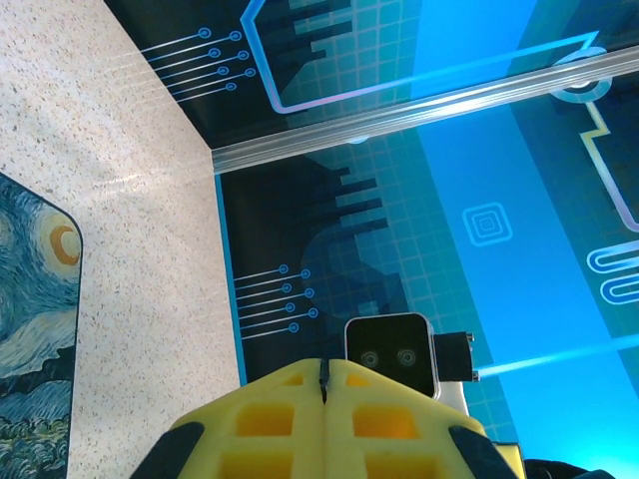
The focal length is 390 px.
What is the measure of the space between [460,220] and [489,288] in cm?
13.4

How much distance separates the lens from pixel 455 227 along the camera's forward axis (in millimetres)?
713

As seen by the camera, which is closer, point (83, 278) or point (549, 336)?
point (83, 278)

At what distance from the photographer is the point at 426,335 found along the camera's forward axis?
0.611ft

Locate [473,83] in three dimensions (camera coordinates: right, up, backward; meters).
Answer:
(0.305, 0.308, -0.763)

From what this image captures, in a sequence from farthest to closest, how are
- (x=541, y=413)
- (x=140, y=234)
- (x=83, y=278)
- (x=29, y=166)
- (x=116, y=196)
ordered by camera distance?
(x=541, y=413) → (x=140, y=234) → (x=116, y=196) → (x=83, y=278) → (x=29, y=166)

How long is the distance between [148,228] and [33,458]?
312 millimetres

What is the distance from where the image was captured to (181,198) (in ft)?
1.79

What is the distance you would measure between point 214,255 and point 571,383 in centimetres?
60.4

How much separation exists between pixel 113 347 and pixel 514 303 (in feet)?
1.99

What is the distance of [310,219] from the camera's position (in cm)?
75.5

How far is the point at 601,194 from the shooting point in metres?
0.69

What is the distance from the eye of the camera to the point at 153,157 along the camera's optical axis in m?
0.49

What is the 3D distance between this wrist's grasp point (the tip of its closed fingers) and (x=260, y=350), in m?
0.62

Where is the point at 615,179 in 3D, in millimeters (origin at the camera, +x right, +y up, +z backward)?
(536, 108, -695)

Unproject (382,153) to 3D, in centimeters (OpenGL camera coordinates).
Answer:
(12.7, 17.2, -77.9)

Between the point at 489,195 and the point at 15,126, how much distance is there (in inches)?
27.47

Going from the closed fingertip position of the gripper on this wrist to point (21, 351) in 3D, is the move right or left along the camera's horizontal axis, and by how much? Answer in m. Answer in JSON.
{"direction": "left", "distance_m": 0.115}

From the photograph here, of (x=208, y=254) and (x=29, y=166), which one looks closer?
(x=29, y=166)

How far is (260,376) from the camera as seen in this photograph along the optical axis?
67.4 cm

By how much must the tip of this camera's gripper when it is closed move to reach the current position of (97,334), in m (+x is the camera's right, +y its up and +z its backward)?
(-0.177, -0.041, -0.211)

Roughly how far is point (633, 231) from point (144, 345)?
776mm

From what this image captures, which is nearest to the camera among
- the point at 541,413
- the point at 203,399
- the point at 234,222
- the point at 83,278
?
the point at 83,278

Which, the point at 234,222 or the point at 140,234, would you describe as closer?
the point at 140,234

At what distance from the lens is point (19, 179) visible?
0.26m

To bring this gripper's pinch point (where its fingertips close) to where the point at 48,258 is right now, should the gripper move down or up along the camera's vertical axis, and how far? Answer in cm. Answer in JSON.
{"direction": "up", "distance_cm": 2.5}

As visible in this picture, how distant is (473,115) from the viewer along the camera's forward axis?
0.78 meters
